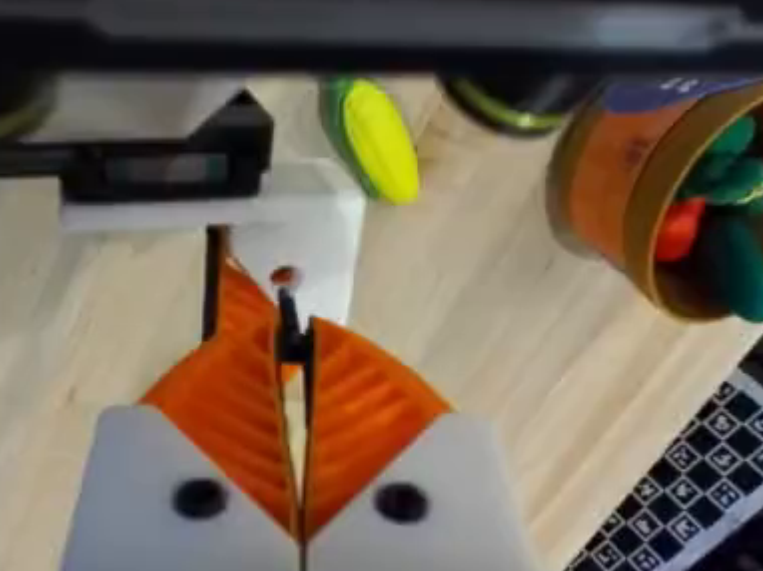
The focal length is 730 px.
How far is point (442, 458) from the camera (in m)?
0.158
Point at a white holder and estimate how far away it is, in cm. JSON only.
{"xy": [314, 218], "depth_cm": 20.5}
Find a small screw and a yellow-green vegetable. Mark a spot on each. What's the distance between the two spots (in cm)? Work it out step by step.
Small screw: at (284, 278), depth: about 22.3 cm
Yellow-green vegetable: at (378, 136), depth: about 37.9 cm
Gap across the image: about 9.5 cm
Depth gap = 37.9 - 22.3 = 15.6 cm
Straight-line distance = sqrt(gap across the image^2 + depth gap^2) = sqrt(9.5^2 + 15.6^2) = 18.3 cm
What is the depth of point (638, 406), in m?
0.613
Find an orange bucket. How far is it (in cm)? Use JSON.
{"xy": [616, 166], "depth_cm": 40.4}
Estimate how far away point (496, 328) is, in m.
0.515
